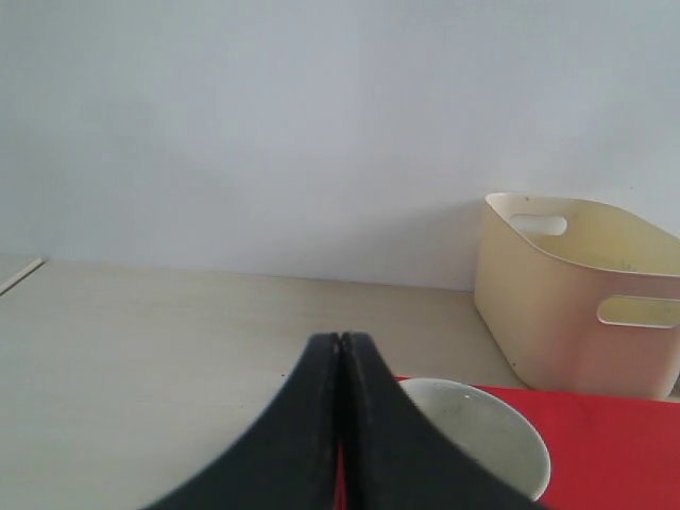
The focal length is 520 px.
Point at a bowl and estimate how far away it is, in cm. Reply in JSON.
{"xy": [478, 442], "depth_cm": 37.4}
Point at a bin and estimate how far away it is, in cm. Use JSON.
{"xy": [579, 292], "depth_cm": 46.5}
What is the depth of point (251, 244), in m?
0.701
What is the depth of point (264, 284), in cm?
69.3
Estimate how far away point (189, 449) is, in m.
0.412
